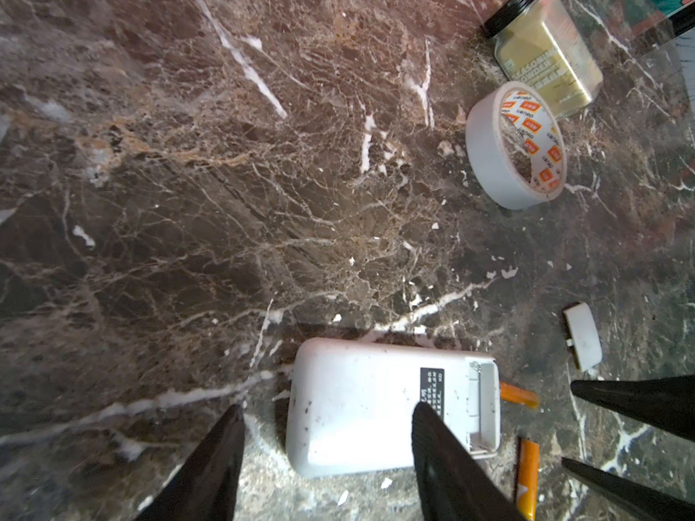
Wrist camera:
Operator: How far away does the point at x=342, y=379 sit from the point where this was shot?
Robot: Roughly 5.4 inches.
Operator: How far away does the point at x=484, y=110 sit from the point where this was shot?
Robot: Roughly 8.8 inches.
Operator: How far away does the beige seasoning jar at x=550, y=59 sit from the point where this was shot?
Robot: Roughly 9.8 inches.
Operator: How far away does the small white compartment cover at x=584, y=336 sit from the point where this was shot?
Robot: Roughly 10.5 inches.
